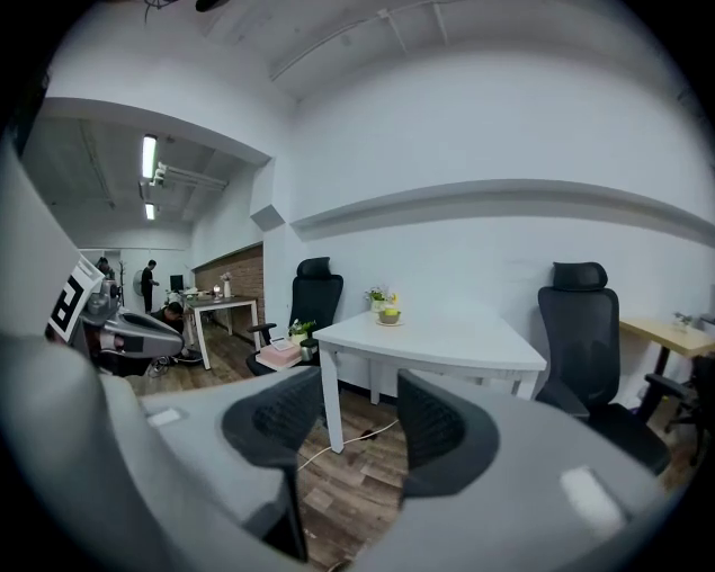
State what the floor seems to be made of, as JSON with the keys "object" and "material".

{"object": "floor", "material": "wood or wood-look planks"}

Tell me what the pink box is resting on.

The pink box is on the seat of a black chair.

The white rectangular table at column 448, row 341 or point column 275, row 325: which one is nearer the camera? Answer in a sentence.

Depth-wise, of the white rectangular table at column 448, row 341 and point column 275, row 325, the nearer is the white rectangular table at column 448, row 341.

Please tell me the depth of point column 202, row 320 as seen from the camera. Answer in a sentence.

Point column 202, row 320 is at a depth of 3.34 meters.

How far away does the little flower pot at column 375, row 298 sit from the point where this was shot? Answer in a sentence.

The camera is separated from the little flower pot at column 375, row 298 by 1.07 meters.

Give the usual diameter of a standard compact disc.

About 12 centimetres

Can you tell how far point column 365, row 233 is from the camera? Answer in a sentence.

Point column 365, row 233 lies at roughly 1.21 meters from the camera.

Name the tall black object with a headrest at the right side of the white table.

It is an office chair.

